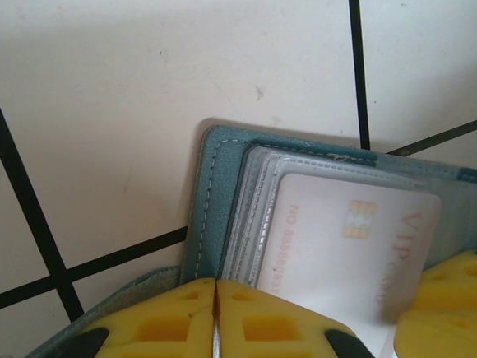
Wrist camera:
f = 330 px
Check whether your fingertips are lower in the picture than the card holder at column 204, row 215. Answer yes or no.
Yes.

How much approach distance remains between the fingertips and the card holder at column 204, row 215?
About 0.006 m.

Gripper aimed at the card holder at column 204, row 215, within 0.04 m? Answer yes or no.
Yes.

